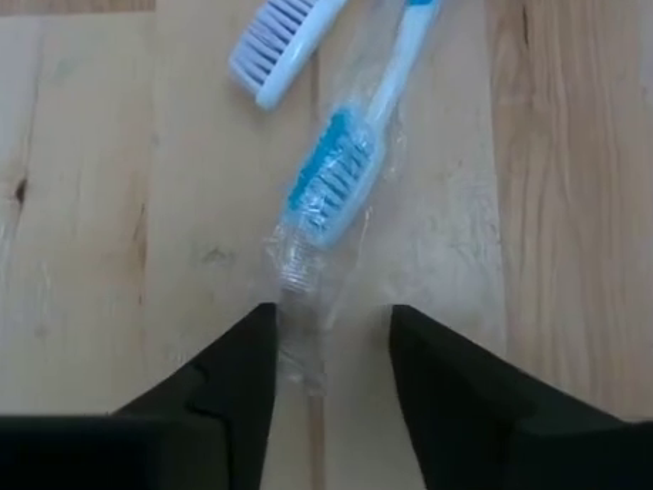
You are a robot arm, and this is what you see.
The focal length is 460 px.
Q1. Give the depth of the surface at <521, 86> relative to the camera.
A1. It's about 4.7 inches away.

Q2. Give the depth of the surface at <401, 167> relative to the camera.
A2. It's about 4.6 inches away.

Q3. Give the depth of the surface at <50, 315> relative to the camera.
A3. It's about 4.3 inches away.

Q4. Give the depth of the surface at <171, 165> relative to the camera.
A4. It's about 4.5 inches away.

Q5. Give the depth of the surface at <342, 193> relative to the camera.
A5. It's about 4.3 inches away.

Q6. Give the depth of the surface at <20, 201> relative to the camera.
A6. It's about 4.4 inches away.

